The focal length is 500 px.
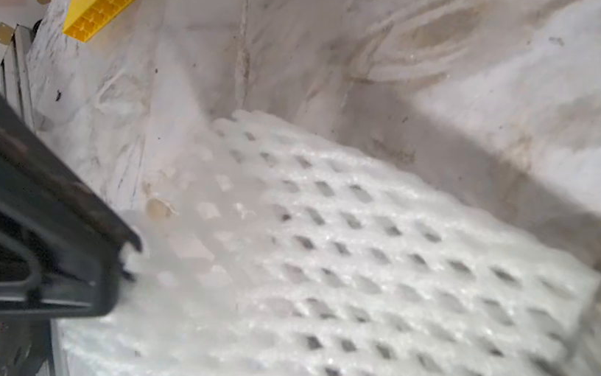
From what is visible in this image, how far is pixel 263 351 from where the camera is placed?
0.13 meters

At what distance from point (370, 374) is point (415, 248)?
29mm

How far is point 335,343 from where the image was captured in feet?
0.39

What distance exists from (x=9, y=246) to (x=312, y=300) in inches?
2.51

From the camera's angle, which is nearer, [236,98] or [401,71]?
[401,71]

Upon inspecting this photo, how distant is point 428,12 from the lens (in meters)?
0.15

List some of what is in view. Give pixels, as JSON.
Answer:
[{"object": "foam net", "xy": [359, 317]}]

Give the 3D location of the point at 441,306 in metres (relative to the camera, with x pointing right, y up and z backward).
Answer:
(0.033, -0.025, -0.109)

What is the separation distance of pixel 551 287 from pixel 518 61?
0.06 metres

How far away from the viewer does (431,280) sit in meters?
0.11

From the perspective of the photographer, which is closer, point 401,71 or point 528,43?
point 528,43

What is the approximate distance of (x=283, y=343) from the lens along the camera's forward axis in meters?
0.13

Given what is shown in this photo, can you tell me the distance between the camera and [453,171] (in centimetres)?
12.7

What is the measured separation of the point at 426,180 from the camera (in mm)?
133

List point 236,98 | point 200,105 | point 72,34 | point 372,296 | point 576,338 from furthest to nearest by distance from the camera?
point 72,34 → point 200,105 → point 236,98 → point 372,296 → point 576,338

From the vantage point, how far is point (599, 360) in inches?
3.51

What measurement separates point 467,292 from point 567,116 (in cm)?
4.5

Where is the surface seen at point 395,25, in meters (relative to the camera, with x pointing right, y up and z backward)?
(0.032, 0.048, -0.158)
